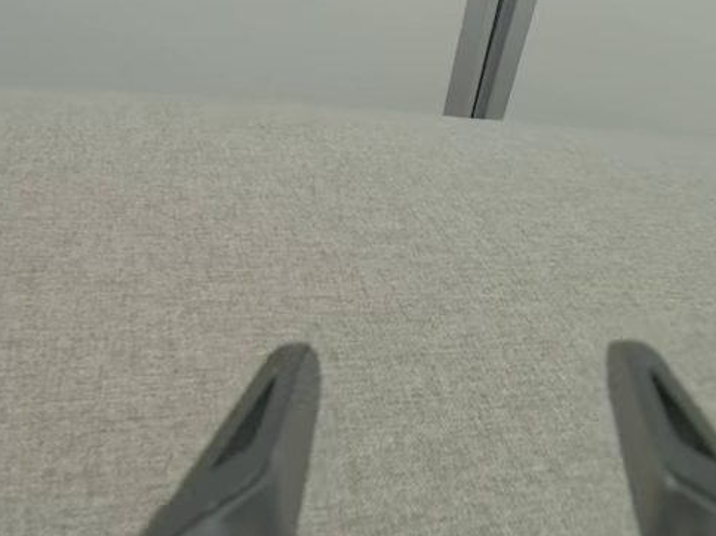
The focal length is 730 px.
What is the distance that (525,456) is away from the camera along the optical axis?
6.61 inches

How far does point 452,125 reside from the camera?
0.341 meters

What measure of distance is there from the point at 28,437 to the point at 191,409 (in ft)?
0.104

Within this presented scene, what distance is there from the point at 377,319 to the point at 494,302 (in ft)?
0.122

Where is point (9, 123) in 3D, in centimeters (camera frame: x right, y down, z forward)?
(-12.6, -5.3, 28.8)

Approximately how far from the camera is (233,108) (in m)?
0.324

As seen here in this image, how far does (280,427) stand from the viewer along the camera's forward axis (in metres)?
0.093

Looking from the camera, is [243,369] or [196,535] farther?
[243,369]

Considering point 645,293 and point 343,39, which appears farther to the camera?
point 343,39

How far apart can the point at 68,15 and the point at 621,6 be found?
0.446 meters

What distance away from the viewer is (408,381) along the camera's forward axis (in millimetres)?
184

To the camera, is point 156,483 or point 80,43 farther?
point 80,43

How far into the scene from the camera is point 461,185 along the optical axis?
0.928 ft

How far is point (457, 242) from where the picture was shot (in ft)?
0.801

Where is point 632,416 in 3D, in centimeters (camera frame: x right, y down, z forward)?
(3.4, 1.9, 8.8)

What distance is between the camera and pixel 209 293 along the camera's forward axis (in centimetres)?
20.6

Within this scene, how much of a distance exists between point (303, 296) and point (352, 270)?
0.021m

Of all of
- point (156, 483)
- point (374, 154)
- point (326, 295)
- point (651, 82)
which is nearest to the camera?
point (156, 483)

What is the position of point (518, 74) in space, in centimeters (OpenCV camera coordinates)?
(14.5, -17.7, 65.8)

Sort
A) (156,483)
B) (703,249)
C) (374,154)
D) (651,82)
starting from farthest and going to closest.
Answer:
(651,82), (374,154), (703,249), (156,483)

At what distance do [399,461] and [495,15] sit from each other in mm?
535

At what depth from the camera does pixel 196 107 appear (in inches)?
12.56

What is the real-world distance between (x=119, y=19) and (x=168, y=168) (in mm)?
339
